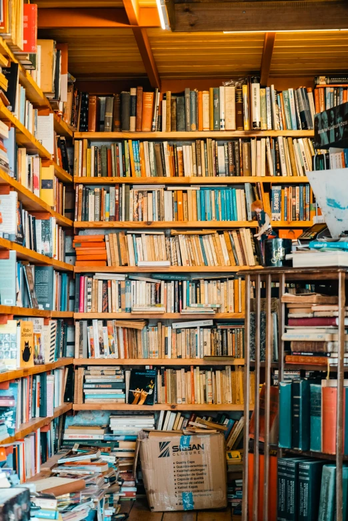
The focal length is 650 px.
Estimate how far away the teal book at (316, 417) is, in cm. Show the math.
Endpoints: (315, 384), (315, 451)
Physical span ≈ 30.2 cm
Apparent span = 451 − 384 = 67 px
Depth = focal length × physical span ÷ apparent span = 650 × 30.2 ÷ 67 = 293.0 cm
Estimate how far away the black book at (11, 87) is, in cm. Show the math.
Endpoints: (12, 62), (10, 111)
Physical span ≈ 26.6 cm
Apparent span = √((12 − 10)² + (111 − 62)²) = 49 px
Depth = focal length × physical span ÷ apparent span = 650 × 26.6 ÷ 49 = 352.9 cm
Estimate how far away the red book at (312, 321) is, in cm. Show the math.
Endpoints: (287, 322), (337, 321)
Physical span ≈ 23.0 cm
Apparent span = √((337 − 287)² + (322 − 321)²) = 50 px
Depth = focal length × physical span ÷ apparent span = 650 × 23.0 ÷ 50 = 299.0 cm
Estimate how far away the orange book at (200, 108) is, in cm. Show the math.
Endpoints: (199, 91), (200, 131)
Physical span ≈ 31.6 cm
Apparent span = √((200 − 199)² + (131 − 91)²) = 40 px
Depth = focal length × physical span ÷ apparent span = 650 × 31.6 ÷ 40 = 513.5 cm
